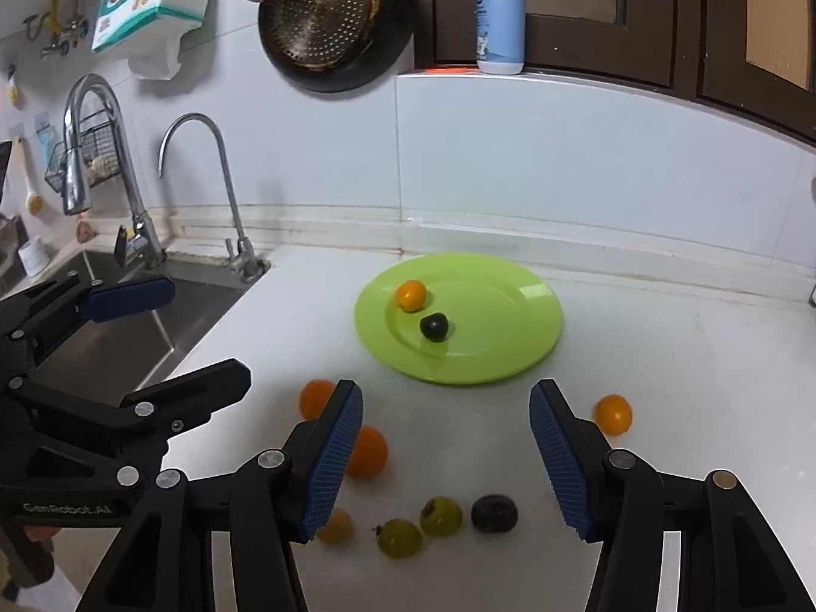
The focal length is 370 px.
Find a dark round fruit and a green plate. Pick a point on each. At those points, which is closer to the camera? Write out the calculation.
Dark round fruit: pixel (493, 512), depth ~ 20.2 cm
Green plate: pixel (501, 355), depth ~ 33.9 cm
Comparison: 20.2 < 33.9
Closer to the camera: dark round fruit
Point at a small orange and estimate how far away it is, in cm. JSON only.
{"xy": [614, 412], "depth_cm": 26.2}
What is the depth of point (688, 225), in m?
0.43
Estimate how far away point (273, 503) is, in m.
0.06
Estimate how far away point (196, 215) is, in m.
0.58
